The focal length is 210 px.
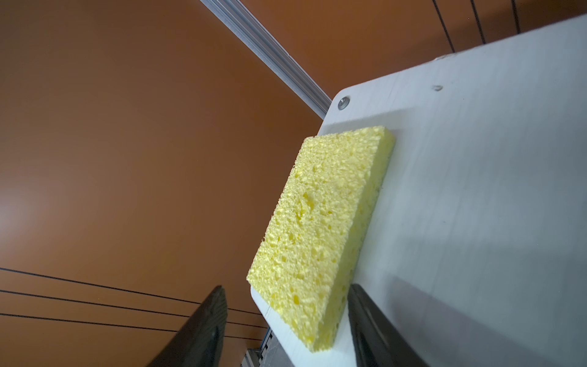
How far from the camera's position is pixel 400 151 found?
0.13 m

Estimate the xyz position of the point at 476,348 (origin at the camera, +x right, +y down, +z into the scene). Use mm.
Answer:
(66, 55, 71)

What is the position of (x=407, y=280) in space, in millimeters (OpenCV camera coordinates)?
(56, 44, 95)

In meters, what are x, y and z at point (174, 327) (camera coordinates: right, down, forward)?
(-0.282, 0.354, 0.519)

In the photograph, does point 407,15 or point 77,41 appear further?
point 77,41

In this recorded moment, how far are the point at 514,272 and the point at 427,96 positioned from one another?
0.317 ft

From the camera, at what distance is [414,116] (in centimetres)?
13.0

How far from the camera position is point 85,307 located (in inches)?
16.57

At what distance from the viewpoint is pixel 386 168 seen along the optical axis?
12.7 cm

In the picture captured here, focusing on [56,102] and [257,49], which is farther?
[257,49]

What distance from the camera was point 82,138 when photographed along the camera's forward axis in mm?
383

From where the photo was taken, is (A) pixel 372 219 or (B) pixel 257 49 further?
(B) pixel 257 49

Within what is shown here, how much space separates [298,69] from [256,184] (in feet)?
1.04

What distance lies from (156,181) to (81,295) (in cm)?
25.2

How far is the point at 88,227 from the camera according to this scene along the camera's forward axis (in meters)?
0.41

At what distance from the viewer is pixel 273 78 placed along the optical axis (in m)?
0.56

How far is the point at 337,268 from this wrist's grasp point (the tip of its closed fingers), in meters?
0.03

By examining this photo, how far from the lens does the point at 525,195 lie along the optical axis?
7.8cm

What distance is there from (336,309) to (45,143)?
0.53 meters

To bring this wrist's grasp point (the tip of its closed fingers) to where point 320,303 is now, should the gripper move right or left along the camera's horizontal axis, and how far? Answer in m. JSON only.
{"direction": "right", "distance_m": 0.018}

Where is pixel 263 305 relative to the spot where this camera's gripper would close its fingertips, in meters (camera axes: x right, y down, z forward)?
(-0.016, 0.041, 0.063)

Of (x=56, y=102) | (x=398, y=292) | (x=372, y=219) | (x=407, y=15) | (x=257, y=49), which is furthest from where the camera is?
(x=257, y=49)

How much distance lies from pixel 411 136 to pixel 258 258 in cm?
13.2

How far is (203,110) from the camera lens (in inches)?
18.99

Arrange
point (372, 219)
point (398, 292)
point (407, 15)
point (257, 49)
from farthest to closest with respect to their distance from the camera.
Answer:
point (257, 49) → point (407, 15) → point (372, 219) → point (398, 292)

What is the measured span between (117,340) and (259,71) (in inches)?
26.71

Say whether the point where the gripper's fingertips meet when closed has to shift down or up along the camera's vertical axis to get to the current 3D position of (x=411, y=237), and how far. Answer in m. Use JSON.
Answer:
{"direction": "up", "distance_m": 0.023}
